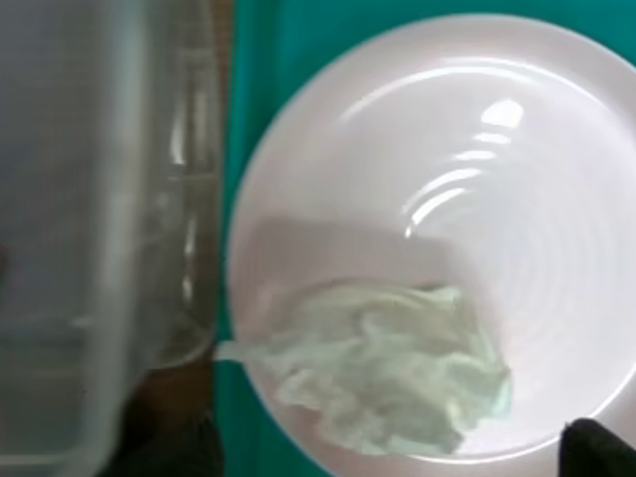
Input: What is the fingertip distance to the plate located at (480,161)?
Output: 15.9 centimeters
